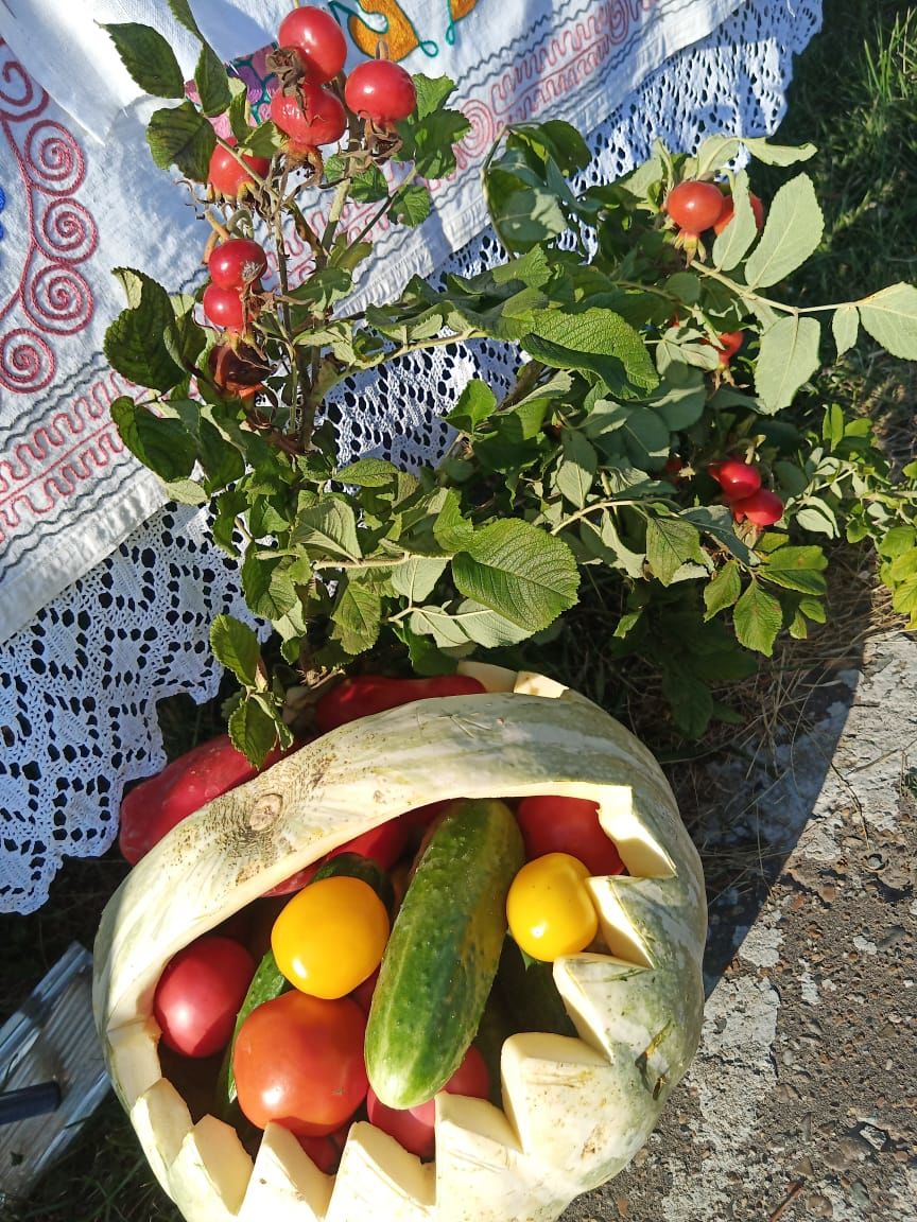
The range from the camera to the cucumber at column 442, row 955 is 53.0 cm.
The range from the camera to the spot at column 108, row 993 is 55.9 cm.
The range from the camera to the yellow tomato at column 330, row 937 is 53.7 cm.
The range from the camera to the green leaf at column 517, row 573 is 50.2 cm.
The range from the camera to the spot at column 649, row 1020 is 53.1 cm.
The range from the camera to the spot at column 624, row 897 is 54.3 cm.
